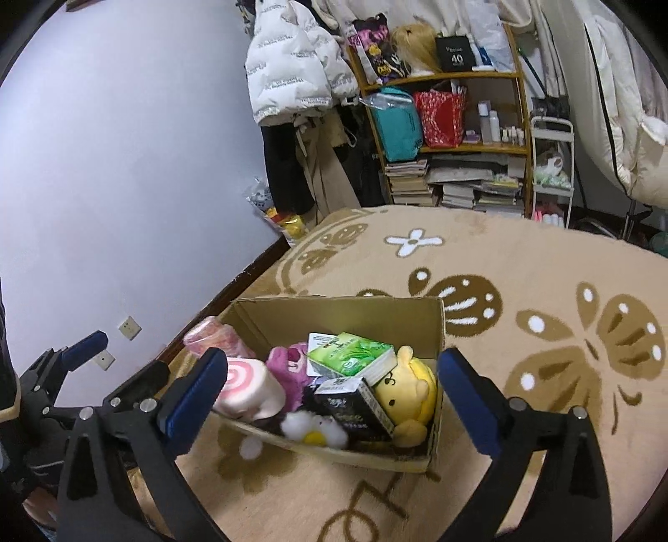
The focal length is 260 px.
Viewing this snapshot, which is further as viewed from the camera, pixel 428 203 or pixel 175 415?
pixel 428 203

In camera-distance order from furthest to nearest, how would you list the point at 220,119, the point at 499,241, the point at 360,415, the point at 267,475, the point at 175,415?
the point at 220,119 > the point at 499,241 > the point at 267,475 > the point at 360,415 > the point at 175,415

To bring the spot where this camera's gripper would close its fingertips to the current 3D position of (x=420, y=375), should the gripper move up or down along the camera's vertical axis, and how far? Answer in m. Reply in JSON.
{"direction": "down", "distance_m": 0.052}

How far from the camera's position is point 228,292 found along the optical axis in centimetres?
125.6

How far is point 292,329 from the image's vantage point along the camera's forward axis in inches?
12.27

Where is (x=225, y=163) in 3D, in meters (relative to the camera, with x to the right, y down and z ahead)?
(-0.522, -0.555, 1.094)

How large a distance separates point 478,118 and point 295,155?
34.07 inches

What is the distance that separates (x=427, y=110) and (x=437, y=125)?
0.251 feet

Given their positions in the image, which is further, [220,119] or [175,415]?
[220,119]

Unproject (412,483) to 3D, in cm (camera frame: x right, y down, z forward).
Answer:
(7.7, 20.1, 18.0)

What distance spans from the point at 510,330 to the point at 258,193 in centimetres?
118.3

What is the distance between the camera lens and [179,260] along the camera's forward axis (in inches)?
40.48

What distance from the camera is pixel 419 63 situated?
74.8 cm

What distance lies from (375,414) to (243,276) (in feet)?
4.11

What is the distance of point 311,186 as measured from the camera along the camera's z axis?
3.828ft

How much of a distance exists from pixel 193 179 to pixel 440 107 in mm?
1109

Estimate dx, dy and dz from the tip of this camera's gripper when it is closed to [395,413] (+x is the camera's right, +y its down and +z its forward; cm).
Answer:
(5.2, 8.0, 6.3)

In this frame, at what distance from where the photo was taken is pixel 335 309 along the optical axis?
264mm

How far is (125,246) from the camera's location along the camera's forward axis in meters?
0.81

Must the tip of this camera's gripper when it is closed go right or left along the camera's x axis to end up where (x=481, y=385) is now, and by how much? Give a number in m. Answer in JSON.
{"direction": "right", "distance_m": 0.052}

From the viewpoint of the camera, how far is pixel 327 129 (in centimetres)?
103.7

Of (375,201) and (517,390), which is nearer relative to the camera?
(517,390)

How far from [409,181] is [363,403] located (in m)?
1.10

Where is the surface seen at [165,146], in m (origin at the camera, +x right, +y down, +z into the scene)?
(-0.733, -0.575, 0.849)

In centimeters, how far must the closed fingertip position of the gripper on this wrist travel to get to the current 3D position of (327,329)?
16.1

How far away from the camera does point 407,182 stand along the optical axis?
1085 mm

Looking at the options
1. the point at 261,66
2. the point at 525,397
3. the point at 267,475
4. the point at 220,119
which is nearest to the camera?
the point at 525,397
